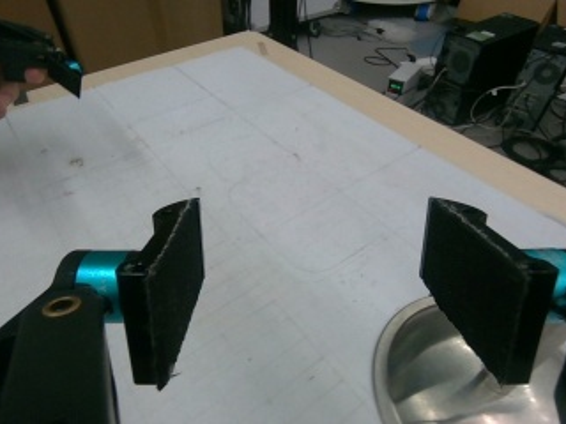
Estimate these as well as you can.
the surface at (439, 98) camera range = 1622 millimetres
straight-line distance the surface at (466, 39) to the surface at (342, 230) = 1395 millimetres
closest between the surface at (342, 230) and the surface at (124, 36) = the surface at (342, 230)
